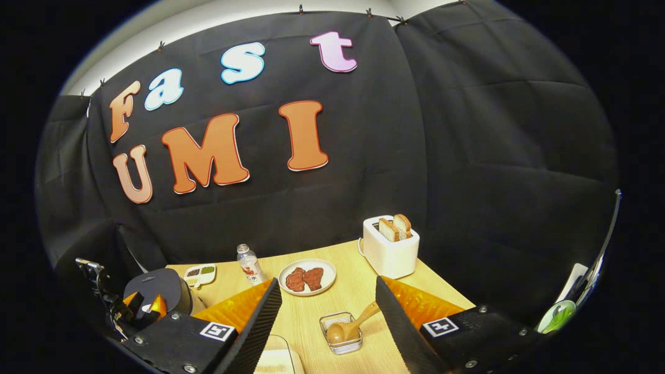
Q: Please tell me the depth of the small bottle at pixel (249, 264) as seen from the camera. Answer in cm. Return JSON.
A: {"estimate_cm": 48.3}
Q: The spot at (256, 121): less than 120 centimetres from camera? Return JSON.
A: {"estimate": true}
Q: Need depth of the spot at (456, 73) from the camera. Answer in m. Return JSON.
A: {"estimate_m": 0.534}
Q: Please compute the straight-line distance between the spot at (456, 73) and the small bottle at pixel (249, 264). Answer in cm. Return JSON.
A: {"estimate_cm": 104.5}
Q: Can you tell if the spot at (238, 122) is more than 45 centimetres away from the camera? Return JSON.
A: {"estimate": true}
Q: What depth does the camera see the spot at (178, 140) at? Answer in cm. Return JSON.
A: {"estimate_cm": 56.7}
